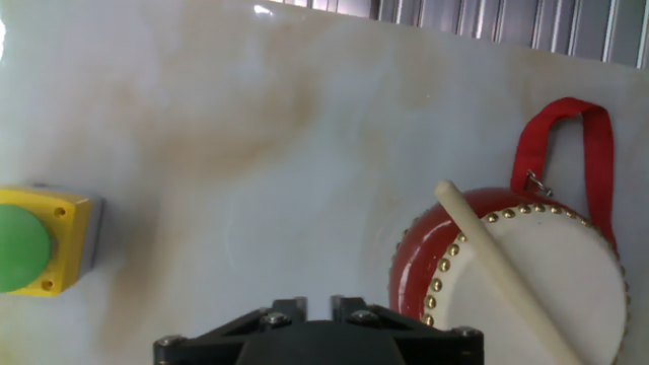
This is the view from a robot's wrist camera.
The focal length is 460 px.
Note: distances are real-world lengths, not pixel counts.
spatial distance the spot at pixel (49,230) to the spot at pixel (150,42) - 0.172 meters
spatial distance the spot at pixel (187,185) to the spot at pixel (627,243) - 0.432 meters
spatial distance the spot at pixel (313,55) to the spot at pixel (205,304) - 0.241 meters
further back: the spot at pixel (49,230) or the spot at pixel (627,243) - the spot at pixel (627,243)
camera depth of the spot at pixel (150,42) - 0.389 meters
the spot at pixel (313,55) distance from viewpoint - 0.409 meters
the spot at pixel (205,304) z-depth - 0.405 meters
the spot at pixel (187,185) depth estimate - 0.398 meters
